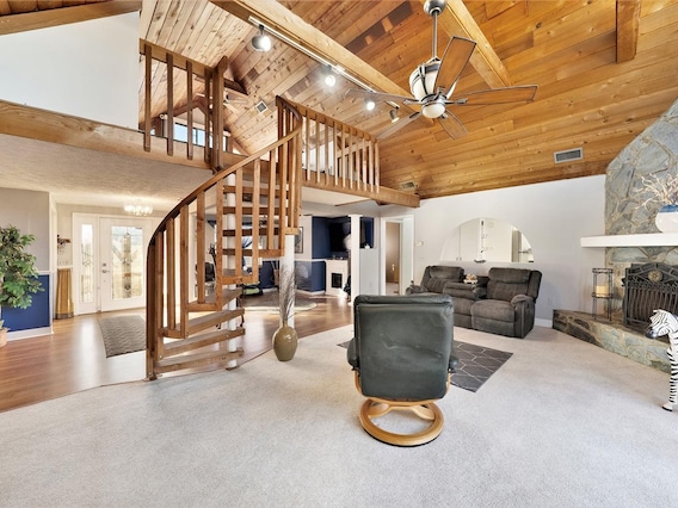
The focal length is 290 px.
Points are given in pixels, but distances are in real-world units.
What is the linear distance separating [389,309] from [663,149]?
13.9 ft

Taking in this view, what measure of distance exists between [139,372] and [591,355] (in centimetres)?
537

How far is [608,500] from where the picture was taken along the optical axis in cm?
149

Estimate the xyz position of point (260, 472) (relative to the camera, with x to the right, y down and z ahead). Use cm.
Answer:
(-47, 134, 178)

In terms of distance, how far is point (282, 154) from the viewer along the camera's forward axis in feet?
10.1

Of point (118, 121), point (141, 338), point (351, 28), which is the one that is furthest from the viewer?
point (141, 338)

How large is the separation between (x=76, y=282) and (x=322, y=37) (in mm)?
6573

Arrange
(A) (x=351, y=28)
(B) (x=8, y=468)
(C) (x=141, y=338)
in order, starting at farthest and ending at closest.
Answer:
(C) (x=141, y=338) > (A) (x=351, y=28) > (B) (x=8, y=468)

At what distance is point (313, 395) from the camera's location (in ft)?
8.78

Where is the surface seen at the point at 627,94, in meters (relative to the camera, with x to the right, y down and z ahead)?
(3.43, -1.89, 3.24)

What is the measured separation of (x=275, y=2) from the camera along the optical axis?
242 cm

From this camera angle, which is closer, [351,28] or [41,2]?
[41,2]

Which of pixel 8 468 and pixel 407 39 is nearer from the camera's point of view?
pixel 8 468

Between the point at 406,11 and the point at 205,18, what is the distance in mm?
2587

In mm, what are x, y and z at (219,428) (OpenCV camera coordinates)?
(-896, 1325, 2225)

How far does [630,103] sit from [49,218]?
823 cm

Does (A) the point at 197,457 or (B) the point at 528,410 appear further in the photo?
(B) the point at 528,410

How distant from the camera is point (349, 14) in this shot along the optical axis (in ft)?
11.7

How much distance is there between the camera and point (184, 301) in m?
2.54

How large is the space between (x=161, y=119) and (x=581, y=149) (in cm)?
805

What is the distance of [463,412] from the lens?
2.35 meters

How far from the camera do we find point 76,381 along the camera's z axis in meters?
3.08

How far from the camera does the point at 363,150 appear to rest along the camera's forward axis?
4.98 metres
